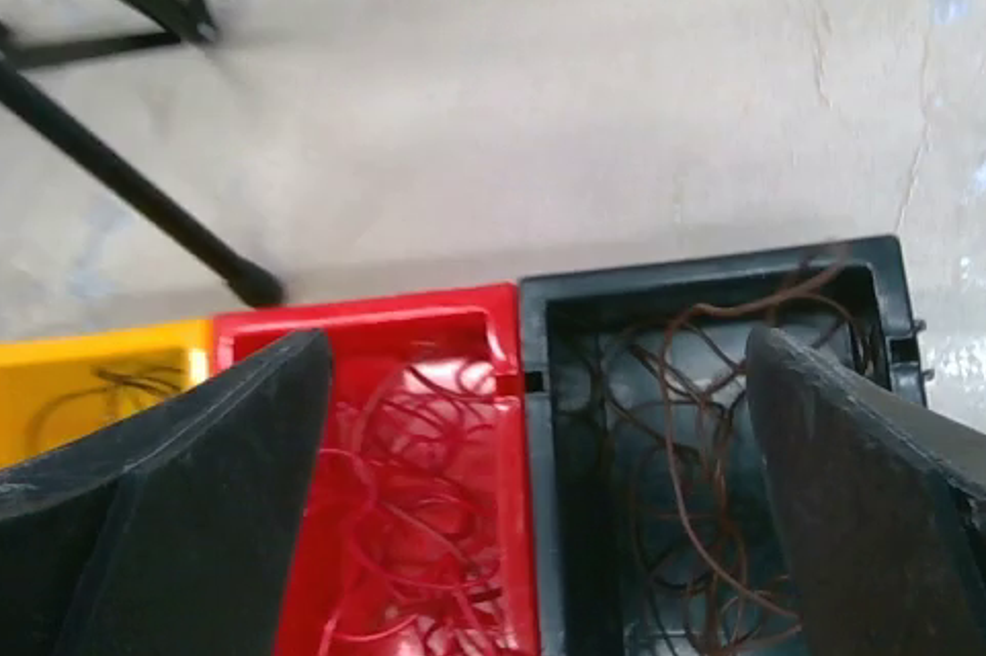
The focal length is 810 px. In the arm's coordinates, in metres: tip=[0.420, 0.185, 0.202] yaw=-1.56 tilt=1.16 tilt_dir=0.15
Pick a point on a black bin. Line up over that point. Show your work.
Black bin: at (613, 622)
Where the gripper would land: (677, 410)
Gap right in the image ≈ -0.025 m
Gap up in the image ≈ -0.077 m
Image right, in the arm's axes = (cos(yaw), sin(yaw)) = (cos(-1.56), sin(-1.56)) = (0.011, -1.000)
Image up, in the arm's axes = (-sin(yaw), cos(yaw)) = (1.000, 0.011)
Move = gap right × image right + gap up × image up = -0.025 × (0.011, -1.000) + (-0.077) × (1.000, 0.011) = (-0.077, 0.024) m
Goal = tip + move = (0.420, 0.185) + (-0.077, 0.024) = (0.343, 0.209) m
Length of the move = √((-0.077)² + 0.024²) = 0.081 m
Lined up before the move (within 0.02 m)? 0.081 ≥ 0.02, so no
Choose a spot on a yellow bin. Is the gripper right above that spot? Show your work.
Yellow bin: at (35, 392)
Where the gripper would land: (677, 410)
Gap right in the image ≈ -0.264 m
Gap up in the image ≈ 0.008 m
Image right, in the arm's axes = (cos(yaw), sin(yaw)) = (cos(-1.56), sin(-1.56)) = (0.011, -1.000)
Image up, in the arm's axes = (-sin(yaw), cos(yaw)) = (1.000, 0.011)
Move = gap right × image right + gap up × image up = -0.264 × (0.011, -1.000) + 0.008 × (1.000, 0.011) = (0.005, 0.264) m
Goal = tip + move = (0.420, 0.185) + (0.005, 0.264) = (0.425, 0.449) m
Length of the move = √(0.005² + 0.264²) = 0.264 m
Lined up (within 0.02 m)? 0.264 ≥ 0.02, so no
